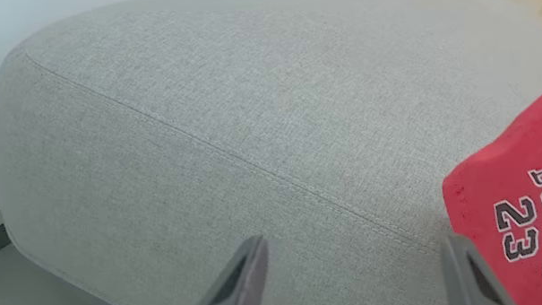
How much more distant from the viewpoint is the surface at <494, 43> than the surface at <309, 266>? Measure in m. A rough figure will do.
Answer: Depth difference is 0.31m.
how far the surface at <309, 266> from the surface at <13, 135>
Measure in m. A rough figure will do.
Answer: approx 0.30m
I need to know which of the surface at <44, 221> and the surface at <341, 135> is farther from the camera.
Answer: The surface at <44, 221> is the farther one.
If I drew a straight line from the surface at <494, 43> to the surface at <295, 145>, how long would it be? Measure in m. A rough figure will do.
Answer: Straight line: 0.45m.
